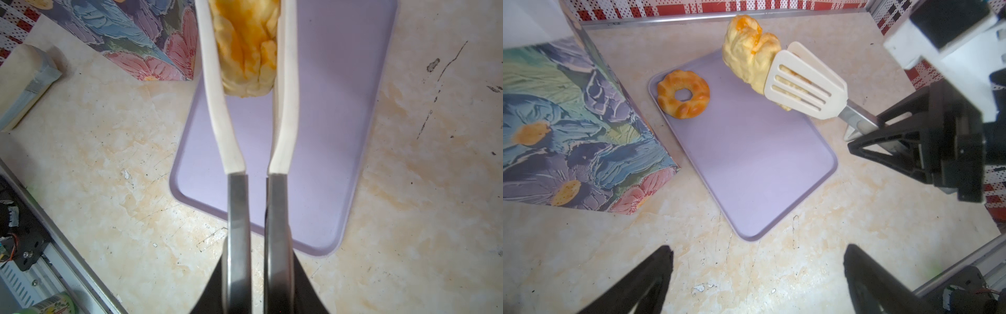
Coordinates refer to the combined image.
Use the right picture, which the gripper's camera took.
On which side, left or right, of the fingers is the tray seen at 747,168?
Left
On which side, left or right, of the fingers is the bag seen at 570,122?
Left
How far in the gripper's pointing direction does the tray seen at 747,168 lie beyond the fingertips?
9.9 in
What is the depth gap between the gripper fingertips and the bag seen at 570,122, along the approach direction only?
2.9 in
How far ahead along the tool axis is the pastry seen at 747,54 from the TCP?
5.9 in
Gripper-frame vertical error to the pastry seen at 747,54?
Up by 3.7 in
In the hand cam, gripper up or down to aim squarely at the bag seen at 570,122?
Up
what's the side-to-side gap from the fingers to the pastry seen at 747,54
Left by 0.3 in
